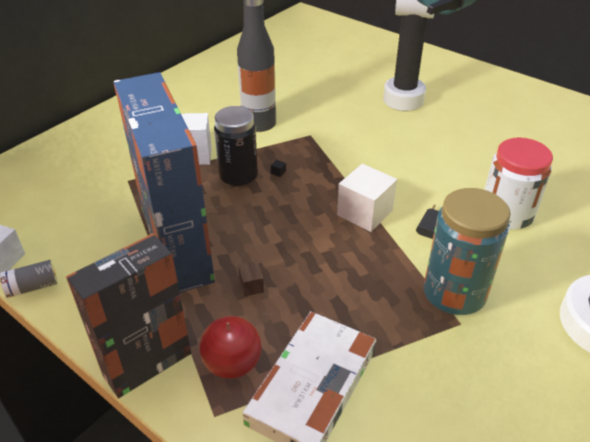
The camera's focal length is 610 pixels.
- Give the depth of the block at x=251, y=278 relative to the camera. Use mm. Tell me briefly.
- The depth is 761 millimetres.
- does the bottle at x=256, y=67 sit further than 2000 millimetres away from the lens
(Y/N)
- N.
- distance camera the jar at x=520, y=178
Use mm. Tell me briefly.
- About 802 millimetres from the camera.
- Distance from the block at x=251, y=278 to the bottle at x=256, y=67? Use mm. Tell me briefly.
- It comes to 375 millimetres.
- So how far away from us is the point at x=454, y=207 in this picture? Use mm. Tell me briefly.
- It's about 680 millimetres away.
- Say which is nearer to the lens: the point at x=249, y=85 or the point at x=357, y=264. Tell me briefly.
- The point at x=357, y=264 sits closer.
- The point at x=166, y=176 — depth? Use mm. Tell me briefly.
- Estimated at 656 millimetres.
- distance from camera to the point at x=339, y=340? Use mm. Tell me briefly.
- Close to 691 millimetres.
